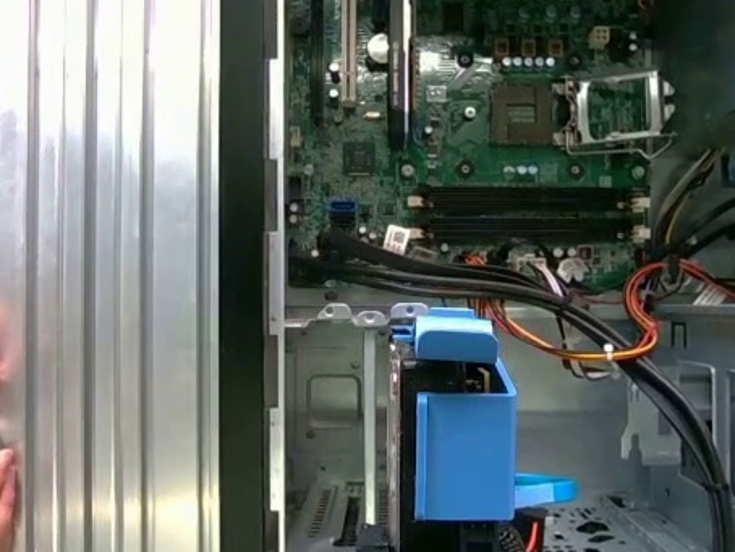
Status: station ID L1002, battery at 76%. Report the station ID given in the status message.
The station ID is L1002.

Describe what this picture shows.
It shows the inside of an open desktop computer case, with a green motherboard, bundles of cables, a bright blue plastic bracket and a ridged metal surface on the left.

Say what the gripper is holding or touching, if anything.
No gripper can be seen in the photo, so nothing is seen being held by one.

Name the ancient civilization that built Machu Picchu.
Machu Picchu was built by the Inca.

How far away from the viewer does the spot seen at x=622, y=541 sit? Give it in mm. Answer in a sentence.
The distance between the lens and the spot seen at x=622, y=541 is 359 mm.

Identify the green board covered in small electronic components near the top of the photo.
It is a computer motherboard.

